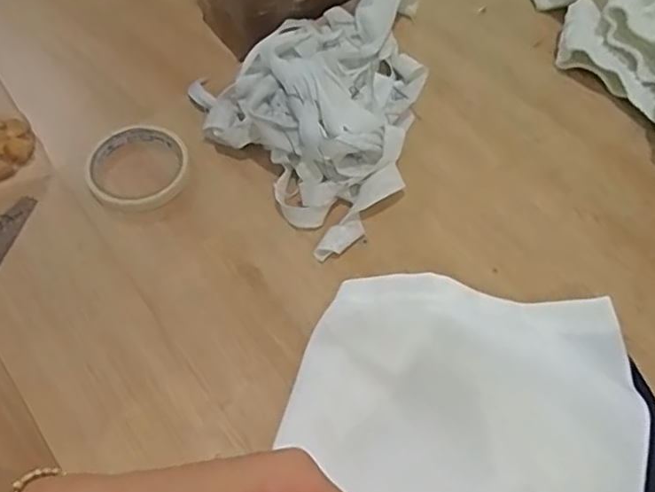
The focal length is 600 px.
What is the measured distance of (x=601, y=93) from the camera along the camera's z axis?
1.917 ft

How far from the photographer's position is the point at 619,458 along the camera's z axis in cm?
39.5

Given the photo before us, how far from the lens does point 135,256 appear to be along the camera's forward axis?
1.613ft

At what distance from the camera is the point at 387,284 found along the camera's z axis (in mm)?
441

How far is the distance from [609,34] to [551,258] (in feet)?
0.754

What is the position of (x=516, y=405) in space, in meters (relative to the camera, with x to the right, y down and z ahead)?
(0.128, 0.108, 0.419)

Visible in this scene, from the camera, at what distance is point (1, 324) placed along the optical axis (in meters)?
0.462

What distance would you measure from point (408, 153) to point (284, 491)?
36.5cm

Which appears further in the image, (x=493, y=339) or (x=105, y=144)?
(x=105, y=144)

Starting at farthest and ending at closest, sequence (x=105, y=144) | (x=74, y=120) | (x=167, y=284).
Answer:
(x=74, y=120), (x=105, y=144), (x=167, y=284)

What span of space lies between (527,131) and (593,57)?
93mm

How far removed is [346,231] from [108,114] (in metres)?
0.343

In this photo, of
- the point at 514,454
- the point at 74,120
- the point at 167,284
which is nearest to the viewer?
the point at 514,454

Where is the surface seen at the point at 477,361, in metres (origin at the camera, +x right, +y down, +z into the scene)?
(0.104, 0.080, 0.427)

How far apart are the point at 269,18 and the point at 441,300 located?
381 mm

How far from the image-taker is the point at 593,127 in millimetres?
565

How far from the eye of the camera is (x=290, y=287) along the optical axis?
0.484 m

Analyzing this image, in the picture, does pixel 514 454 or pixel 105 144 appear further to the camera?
pixel 105 144

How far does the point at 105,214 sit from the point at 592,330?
0.399 metres

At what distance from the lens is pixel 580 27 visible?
1.880 ft

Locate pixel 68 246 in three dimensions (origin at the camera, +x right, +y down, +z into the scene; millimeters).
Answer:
(-219, 0, 498)

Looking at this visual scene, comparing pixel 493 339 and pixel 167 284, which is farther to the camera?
pixel 167 284

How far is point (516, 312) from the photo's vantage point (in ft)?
1.429
